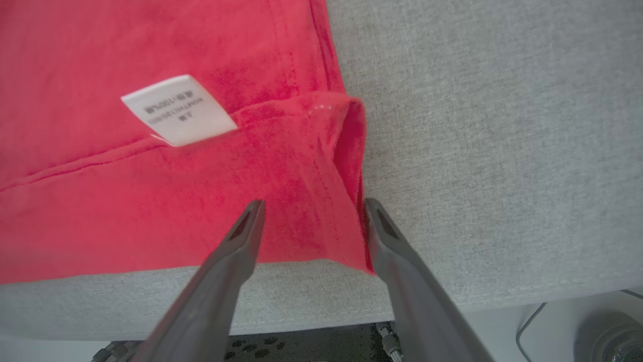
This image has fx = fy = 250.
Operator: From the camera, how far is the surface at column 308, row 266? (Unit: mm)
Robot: 123 millimetres
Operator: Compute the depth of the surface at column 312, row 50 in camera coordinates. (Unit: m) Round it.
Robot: 0.11 metres
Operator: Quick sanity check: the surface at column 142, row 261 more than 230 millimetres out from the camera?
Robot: no
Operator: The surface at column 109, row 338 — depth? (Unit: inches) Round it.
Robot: 6 inches
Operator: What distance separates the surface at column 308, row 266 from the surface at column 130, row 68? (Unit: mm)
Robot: 135 millimetres
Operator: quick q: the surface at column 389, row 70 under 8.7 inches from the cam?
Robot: yes
